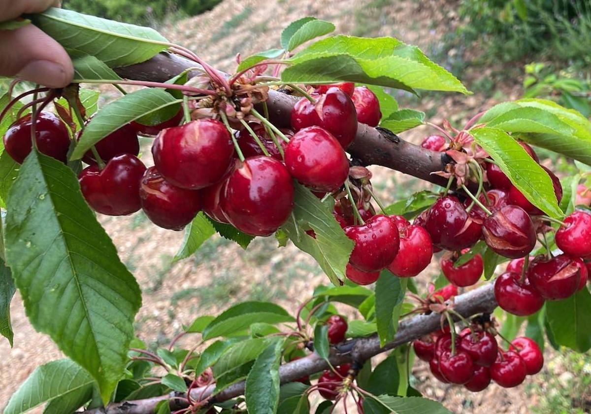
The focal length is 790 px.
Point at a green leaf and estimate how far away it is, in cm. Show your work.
Location: (69, 269)
Endpoints: (24, 159), (113, 387)
Span in pixels = sqrt((113 - 24)^2 + (387 - 159)^2) = 245 px
Actual span: about 7.9 cm
Depth = focal length * actual span / span in pixels = 790 * 7.9 / 245 = 25.5 cm
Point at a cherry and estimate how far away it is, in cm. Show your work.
Location: (258, 195)
Endpoints: (249, 233), (267, 156)
Span in pixels = sqrt((267 - 249)^2 + (233 - 156)^2) = 79 px
Actual span: about 2.6 cm
Depth = focal length * actual span / span in pixels = 790 * 2.6 / 79 = 26.0 cm
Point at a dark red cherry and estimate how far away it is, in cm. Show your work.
Location: (194, 153)
Endpoints: (153, 161), (233, 145)
Span in pixels = sqrt((233 - 153)^2 + (161 - 145)^2) = 82 px
Actual span: about 2.7 cm
Depth = focal length * actual span / span in pixels = 790 * 2.7 / 82 = 26.0 cm
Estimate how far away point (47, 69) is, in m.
0.26
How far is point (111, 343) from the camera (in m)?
0.26
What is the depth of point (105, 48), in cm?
26.7
